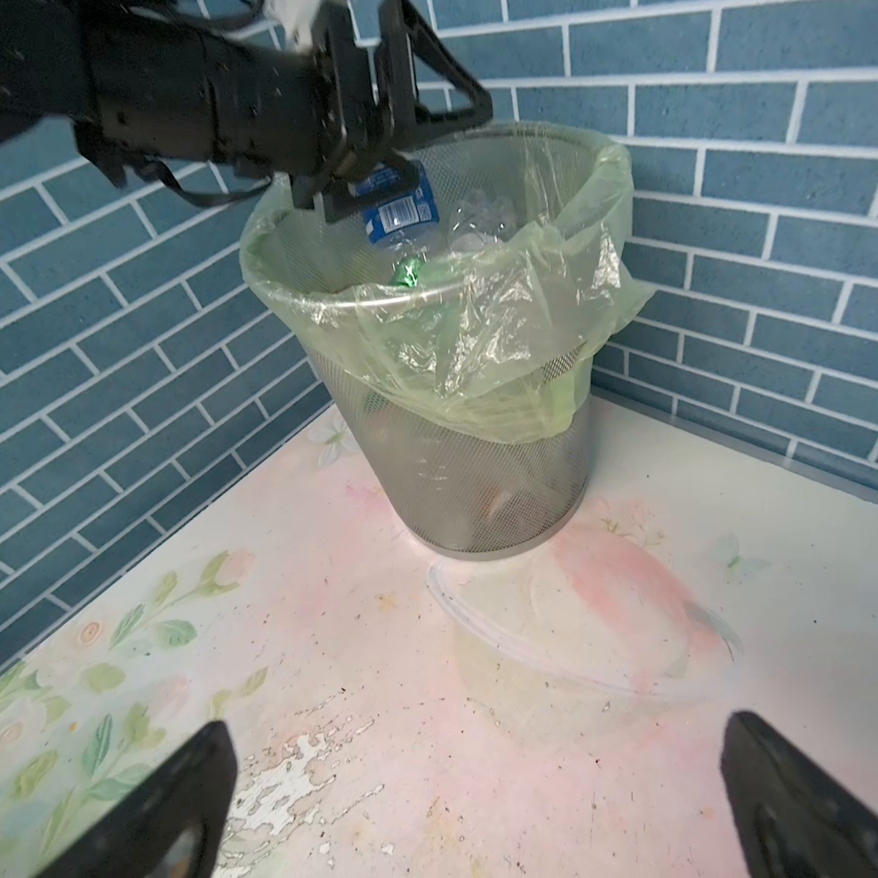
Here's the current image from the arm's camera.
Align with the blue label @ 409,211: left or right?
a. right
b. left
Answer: b.
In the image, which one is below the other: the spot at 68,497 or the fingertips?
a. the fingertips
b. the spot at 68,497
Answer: a.
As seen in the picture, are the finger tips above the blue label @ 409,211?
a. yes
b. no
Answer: b.
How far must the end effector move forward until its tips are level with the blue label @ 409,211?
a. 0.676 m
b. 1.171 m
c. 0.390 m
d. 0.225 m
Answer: c.
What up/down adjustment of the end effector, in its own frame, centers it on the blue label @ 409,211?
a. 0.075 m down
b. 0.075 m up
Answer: b.
